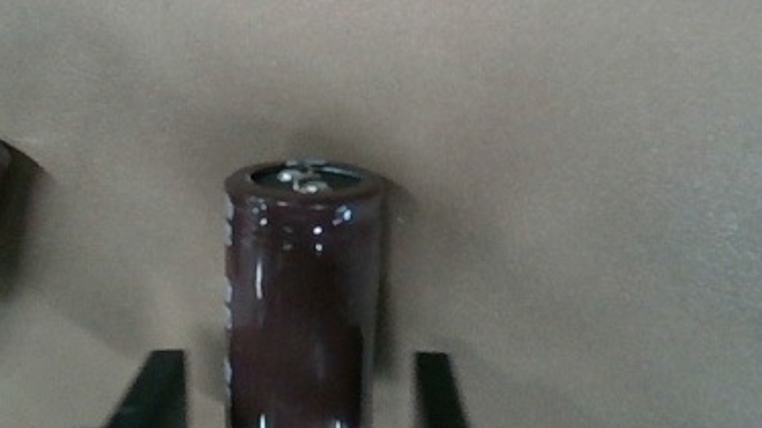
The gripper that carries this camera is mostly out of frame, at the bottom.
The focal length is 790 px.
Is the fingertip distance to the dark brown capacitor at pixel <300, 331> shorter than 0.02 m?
no
